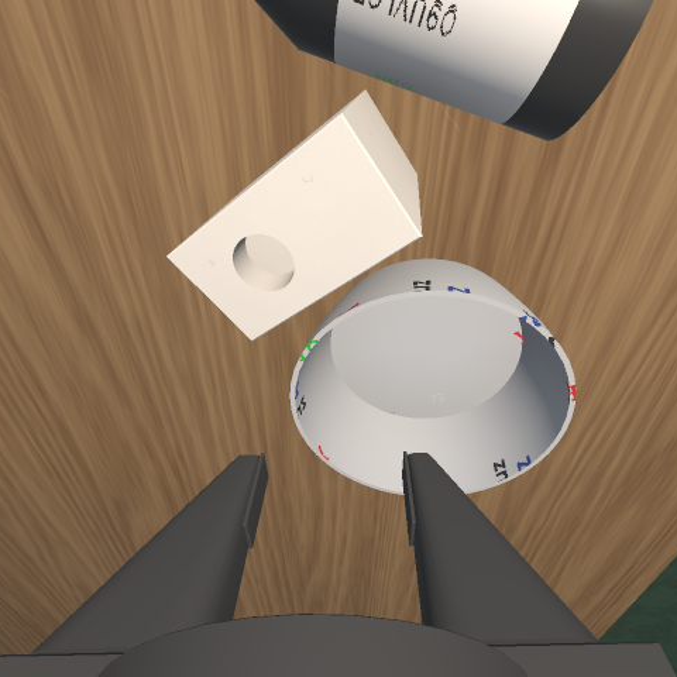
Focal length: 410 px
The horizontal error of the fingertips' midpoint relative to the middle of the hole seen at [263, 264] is 54 mm.
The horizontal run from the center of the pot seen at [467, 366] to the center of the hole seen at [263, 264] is 87 mm.
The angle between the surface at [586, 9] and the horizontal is 5°.
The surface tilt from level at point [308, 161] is 0°.
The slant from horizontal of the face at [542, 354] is 78°.
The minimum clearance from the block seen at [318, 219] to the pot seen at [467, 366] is 15 mm.
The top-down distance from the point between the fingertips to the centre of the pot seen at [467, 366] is 37 mm.
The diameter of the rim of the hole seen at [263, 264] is 17 mm.
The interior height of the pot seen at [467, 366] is 41 mm.
